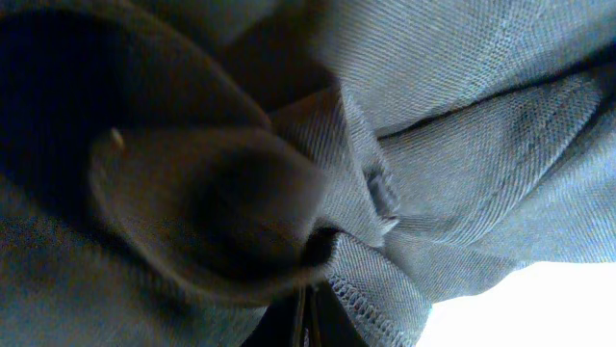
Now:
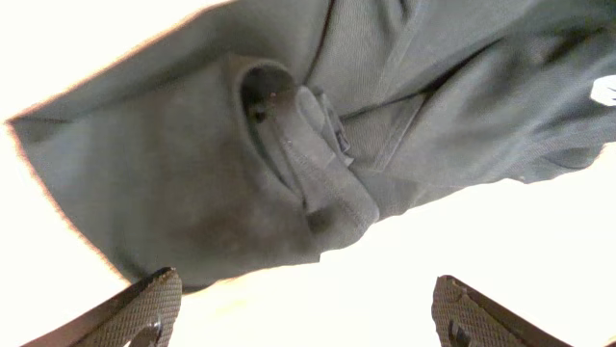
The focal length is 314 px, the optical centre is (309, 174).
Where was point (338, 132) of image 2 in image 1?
[373, 174]
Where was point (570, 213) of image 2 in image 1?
out of view
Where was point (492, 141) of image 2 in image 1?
out of view
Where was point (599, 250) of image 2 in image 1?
out of view
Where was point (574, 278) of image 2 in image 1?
out of view
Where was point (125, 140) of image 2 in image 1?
out of view
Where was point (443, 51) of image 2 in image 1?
out of view
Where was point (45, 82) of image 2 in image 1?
out of view
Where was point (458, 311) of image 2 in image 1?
on the gripper
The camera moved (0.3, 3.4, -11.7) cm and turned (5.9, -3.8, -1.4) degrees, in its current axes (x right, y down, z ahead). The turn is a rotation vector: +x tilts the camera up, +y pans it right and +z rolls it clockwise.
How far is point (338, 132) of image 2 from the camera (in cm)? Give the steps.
In image 1: (373, 174)
Lens distortion: small
Corrected for the turn = (373, 174) rotated by (-5.9, 3.8, 1.4) degrees = (395, 209)
Parallax in y = 209 - 132 = 77 px
Pixels from centre = 209 - 174 = 35 px
Depth = (focal length × move down - pixels from centre × move ahead) / parallax = (314 × 3.4 - 35 × (-11.7)) / 77 = (1067.6 - (-409.5)) / 77 = 1477.1 / 77 = 19.2 cm
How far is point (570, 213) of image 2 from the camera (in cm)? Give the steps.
In image 1: out of view, so can't triangulate
Depth by eye ≈ 28.0 cm
